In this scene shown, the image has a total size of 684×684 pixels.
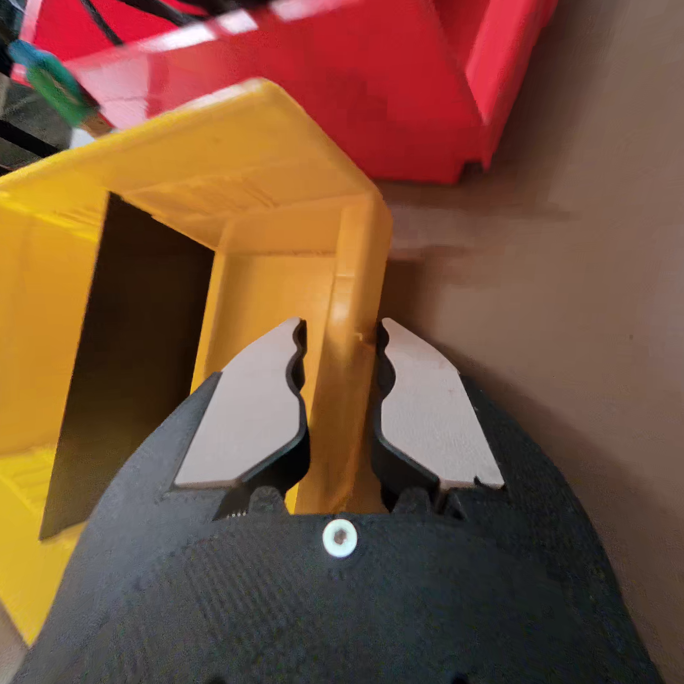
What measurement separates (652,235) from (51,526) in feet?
1.09

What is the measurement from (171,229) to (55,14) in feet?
0.53

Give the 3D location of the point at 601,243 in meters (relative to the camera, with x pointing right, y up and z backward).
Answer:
(0.116, 0.044, -0.128)

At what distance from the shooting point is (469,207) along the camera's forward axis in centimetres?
15.5

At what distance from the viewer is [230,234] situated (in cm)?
17.7

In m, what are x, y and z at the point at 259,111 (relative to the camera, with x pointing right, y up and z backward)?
(-0.025, 0.070, -0.087)

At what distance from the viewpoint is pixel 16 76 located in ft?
0.61

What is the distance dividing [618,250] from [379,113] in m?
0.12

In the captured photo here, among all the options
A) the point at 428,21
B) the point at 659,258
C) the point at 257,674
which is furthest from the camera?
the point at 659,258

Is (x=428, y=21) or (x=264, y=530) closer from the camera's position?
(x=264, y=530)

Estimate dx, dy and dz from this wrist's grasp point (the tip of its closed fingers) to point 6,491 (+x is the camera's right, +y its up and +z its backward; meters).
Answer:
(-0.225, -0.110, -0.049)

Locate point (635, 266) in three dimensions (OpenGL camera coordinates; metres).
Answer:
(0.125, 0.032, -0.122)

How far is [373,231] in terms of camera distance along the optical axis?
121 millimetres

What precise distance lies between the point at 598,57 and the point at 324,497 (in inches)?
9.32

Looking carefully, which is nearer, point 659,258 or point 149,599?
point 149,599

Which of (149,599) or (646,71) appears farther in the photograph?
(646,71)

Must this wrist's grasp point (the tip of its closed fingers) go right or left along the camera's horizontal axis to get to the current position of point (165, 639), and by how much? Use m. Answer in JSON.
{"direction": "left", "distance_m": 0.024}

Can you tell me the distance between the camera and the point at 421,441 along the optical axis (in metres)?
0.07

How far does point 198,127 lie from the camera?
98 millimetres

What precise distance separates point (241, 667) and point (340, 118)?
0.17 m

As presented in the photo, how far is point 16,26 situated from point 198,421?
2.42m

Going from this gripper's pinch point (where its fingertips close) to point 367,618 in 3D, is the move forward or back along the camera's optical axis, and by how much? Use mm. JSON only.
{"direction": "back", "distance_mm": 103}

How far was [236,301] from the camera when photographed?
20.1 cm

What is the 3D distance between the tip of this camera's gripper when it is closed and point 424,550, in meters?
0.11

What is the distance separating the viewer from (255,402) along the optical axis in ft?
0.27

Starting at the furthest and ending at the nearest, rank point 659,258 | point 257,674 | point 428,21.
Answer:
point 659,258, point 428,21, point 257,674

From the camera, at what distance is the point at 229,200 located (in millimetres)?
142
